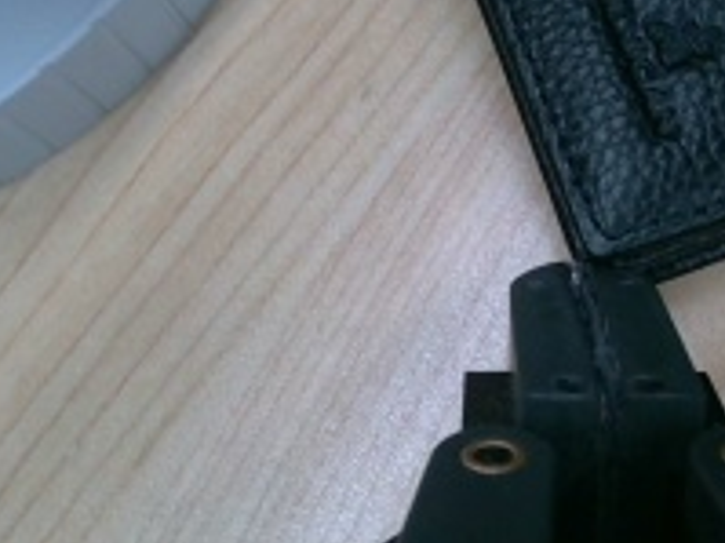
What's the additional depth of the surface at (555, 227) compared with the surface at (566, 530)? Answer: About 39 mm
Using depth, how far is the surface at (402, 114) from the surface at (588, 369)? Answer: About 63 mm
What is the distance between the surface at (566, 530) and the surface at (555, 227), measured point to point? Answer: About 52 mm
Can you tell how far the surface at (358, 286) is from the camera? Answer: About 121 mm
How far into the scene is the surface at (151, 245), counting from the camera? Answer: About 131 mm
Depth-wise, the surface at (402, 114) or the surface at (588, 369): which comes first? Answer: The surface at (588, 369)
